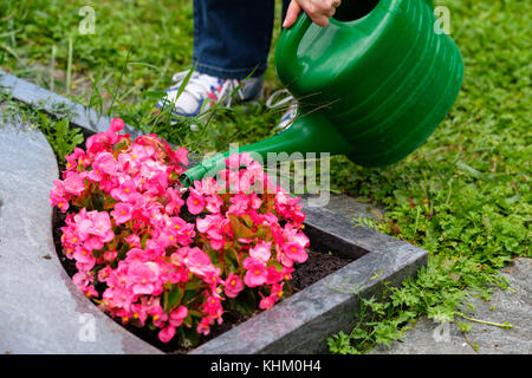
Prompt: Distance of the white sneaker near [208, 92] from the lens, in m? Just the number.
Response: 2.10

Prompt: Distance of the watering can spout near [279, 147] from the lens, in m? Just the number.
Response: 1.63

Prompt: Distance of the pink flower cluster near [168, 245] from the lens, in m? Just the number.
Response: 1.33

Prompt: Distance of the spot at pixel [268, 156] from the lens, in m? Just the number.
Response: 1.61

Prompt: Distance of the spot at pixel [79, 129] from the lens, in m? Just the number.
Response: 1.72

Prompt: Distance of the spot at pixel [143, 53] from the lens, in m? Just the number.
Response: 2.45

